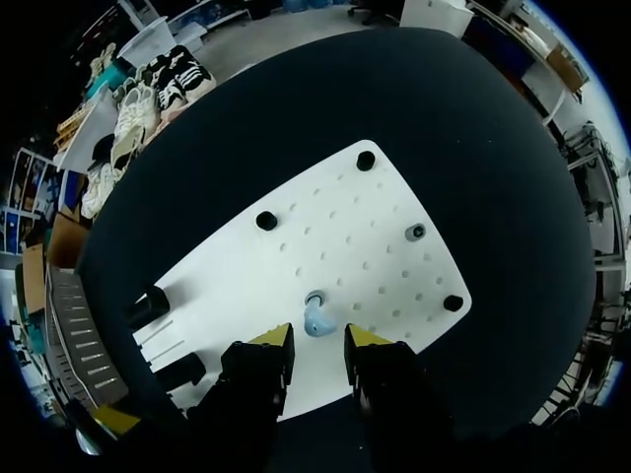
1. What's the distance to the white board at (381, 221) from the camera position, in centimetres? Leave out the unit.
13.7
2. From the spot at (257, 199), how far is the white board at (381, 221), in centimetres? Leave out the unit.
9.2
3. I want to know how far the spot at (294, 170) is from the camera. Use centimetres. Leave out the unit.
15.2
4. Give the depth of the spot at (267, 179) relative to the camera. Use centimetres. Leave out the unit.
15.3
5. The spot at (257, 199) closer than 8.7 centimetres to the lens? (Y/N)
N
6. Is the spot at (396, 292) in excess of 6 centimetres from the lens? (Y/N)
Y
